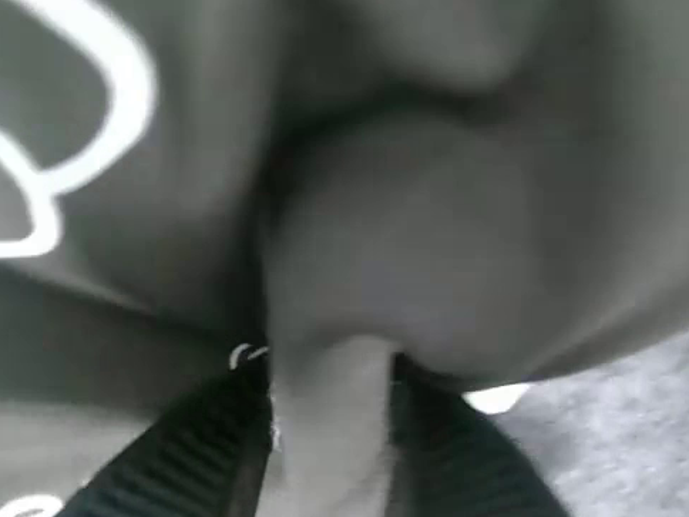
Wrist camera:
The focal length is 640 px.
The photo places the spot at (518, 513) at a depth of 9 centimetres.
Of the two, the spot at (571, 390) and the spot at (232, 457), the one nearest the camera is the spot at (232, 457).
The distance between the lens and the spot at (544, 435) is 14 centimetres.
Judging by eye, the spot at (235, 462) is 10 centimetres from the camera.
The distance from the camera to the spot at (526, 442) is 14 centimetres.
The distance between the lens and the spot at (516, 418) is 13 centimetres.
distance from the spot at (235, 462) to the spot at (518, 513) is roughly 4 centimetres
